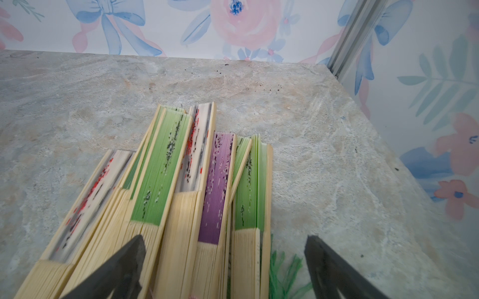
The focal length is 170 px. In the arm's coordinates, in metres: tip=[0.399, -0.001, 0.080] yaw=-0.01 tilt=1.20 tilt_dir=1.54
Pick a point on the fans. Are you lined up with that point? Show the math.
Fans: pixel (160, 176)
Where the gripper would land, going straight down: (227, 264)
Gap right in the image ≈ -0.063 m
Gap up in the image ≈ 0.057 m
Image right, in the arm's axes = (cos(yaw), sin(yaw)) = (cos(-0.01), sin(-0.01)) = (1.000, -0.010)
Image up, in the arm's axes = (-sin(yaw), cos(yaw)) = (0.010, 1.000)
Move = gap right × image right + gap up × image up = -0.063 × (1.000, -0.010) + 0.057 × (0.010, 1.000) = (-0.062, 0.058) m
Goal = tip + move = (0.399, -0.001) + (-0.062, 0.058) = (0.337, 0.057) m
Length of the move = √((-0.062)² + 0.058²) = 0.085 m
Lined up (within 0.02 m)? 0.085 ≥ 0.02, so no
